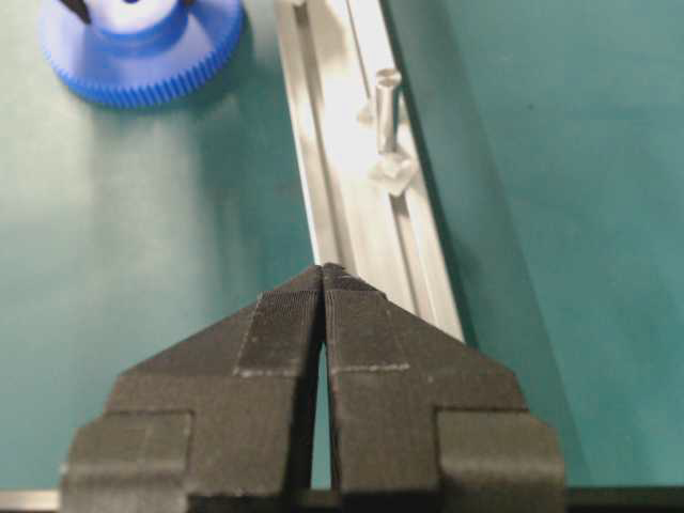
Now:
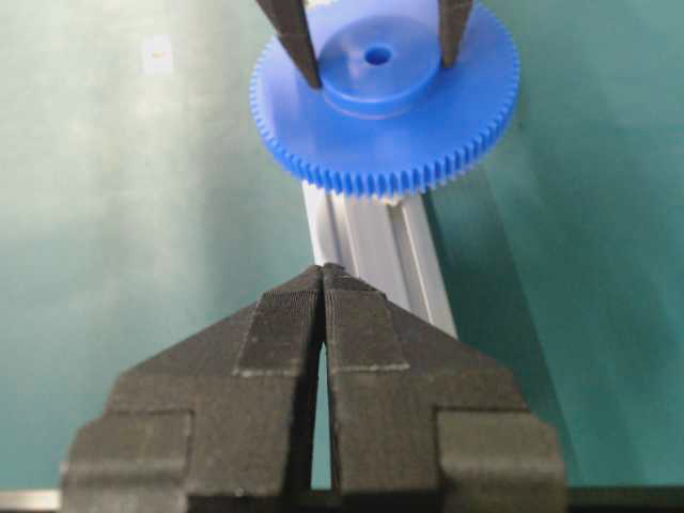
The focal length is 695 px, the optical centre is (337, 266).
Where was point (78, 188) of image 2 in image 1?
[64, 173]
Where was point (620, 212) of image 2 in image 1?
[632, 201]
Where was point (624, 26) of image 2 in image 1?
out of view
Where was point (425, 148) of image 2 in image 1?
moved
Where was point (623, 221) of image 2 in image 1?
[635, 211]
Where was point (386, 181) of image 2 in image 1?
moved
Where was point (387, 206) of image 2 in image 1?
[390, 196]
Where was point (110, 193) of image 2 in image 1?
[98, 179]
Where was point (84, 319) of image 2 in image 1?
[73, 313]
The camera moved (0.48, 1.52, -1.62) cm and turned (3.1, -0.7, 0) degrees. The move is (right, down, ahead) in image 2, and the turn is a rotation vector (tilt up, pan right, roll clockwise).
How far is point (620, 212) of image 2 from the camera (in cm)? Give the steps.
In image 1: (632, 201)
Lens distortion: small
With the camera's turn undone = (632, 201) rotated by (-3.1, 0.7, 0) degrees = (641, 239)
Disparity in y = 239 - 212 = 27 px
Pixels from centre = 239 - 266 = -27 px
Depth = (focal length × move down - pixels from centre × move ahead) / disparity = (695 × 1.52 - (-27) × (-1.62)) / 27 = (1056.4 - 43.74) / 27 = 1012.66 / 27 = 37.5 cm
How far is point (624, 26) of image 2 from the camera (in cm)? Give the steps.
In image 1: out of view, so can't triangulate
Depth by eye ≈ 44.0 cm
